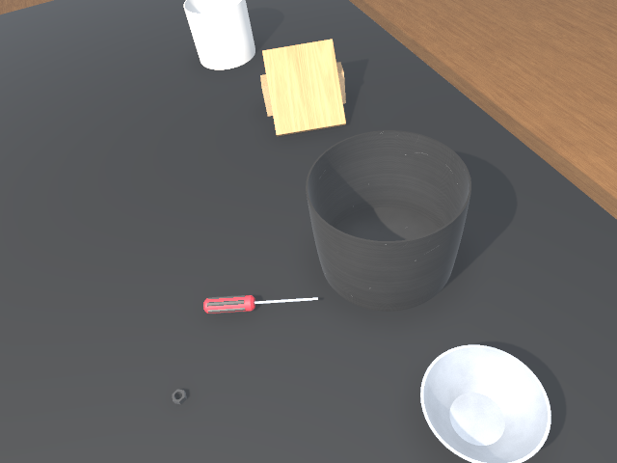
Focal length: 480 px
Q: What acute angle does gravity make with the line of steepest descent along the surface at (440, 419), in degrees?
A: About 36 degrees
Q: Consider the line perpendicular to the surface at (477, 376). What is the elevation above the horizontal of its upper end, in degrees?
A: About 37 degrees
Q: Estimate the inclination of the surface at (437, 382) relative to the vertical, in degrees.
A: About 32 degrees
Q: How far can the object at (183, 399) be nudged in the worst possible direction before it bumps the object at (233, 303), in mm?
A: About 91 mm
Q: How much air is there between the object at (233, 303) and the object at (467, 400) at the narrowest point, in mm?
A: About 152 mm
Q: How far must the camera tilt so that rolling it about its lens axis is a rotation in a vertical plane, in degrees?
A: About 48 degrees
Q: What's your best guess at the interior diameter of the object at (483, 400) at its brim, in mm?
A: About 103 mm
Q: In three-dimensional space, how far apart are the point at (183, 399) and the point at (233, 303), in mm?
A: About 115 mm
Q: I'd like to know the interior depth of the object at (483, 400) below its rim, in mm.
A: About 41 mm
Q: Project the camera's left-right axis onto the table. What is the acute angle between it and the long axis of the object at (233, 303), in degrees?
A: About 0 degrees
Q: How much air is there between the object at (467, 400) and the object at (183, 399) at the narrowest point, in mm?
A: About 237 mm
